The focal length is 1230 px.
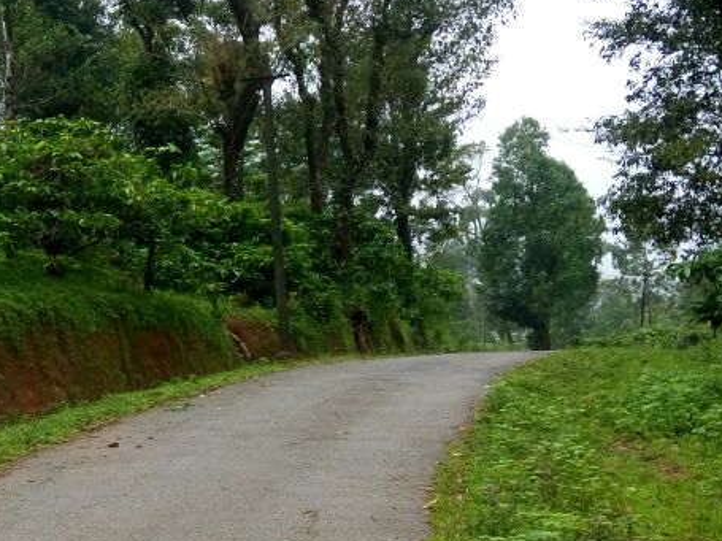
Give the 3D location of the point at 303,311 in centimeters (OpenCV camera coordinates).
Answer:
(-140, 98, 2949)

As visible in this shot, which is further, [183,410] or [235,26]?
[235,26]

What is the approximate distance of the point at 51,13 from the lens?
107 ft

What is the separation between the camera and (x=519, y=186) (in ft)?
209

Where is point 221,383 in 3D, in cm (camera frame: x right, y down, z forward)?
(-223, 178, 1944)

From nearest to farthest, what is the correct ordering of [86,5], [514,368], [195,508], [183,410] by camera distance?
[195,508] < [183,410] < [514,368] < [86,5]

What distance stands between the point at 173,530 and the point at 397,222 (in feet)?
99.6

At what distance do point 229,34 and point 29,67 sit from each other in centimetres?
505

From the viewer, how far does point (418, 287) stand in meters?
39.3

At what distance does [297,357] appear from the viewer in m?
26.9

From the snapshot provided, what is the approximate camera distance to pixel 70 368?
16586mm

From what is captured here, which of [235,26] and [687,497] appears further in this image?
[235,26]

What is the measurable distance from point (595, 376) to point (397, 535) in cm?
1332

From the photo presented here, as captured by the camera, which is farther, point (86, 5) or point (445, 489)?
point (86, 5)

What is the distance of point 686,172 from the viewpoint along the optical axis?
2369 cm

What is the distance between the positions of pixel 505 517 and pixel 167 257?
1368 cm

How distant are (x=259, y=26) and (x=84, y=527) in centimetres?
2064

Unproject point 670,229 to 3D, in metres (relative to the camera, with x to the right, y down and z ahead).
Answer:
(5.76, -0.80, 24.27)

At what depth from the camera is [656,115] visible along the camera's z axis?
77.9 ft

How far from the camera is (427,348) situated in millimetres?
43429

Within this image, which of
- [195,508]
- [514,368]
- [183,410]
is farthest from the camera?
[514,368]

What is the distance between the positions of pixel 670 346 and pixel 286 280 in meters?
12.4

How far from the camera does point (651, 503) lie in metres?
9.90
